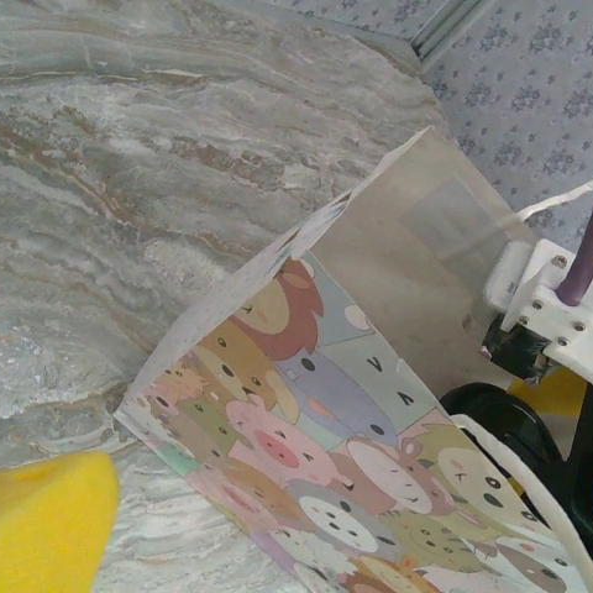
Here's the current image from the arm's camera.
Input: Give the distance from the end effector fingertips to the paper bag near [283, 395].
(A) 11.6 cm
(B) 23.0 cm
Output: (A) 11.6 cm
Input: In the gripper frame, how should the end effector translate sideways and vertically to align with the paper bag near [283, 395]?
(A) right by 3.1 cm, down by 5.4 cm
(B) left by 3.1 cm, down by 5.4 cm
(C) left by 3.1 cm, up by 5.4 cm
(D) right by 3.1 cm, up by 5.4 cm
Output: (B) left by 3.1 cm, down by 5.4 cm
